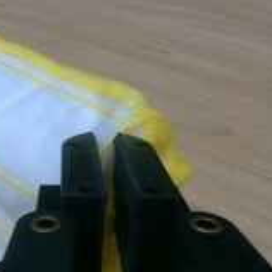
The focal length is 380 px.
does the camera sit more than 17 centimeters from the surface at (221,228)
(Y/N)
N
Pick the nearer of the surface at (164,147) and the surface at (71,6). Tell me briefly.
The surface at (164,147) is in front.
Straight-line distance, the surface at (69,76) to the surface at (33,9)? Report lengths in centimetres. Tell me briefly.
Looks like 28.5 centimeters.
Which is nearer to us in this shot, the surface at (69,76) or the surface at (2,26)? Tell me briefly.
The surface at (69,76) is the nearer one.
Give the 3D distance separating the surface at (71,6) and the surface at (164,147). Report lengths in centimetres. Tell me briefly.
29.9 centimeters or so.
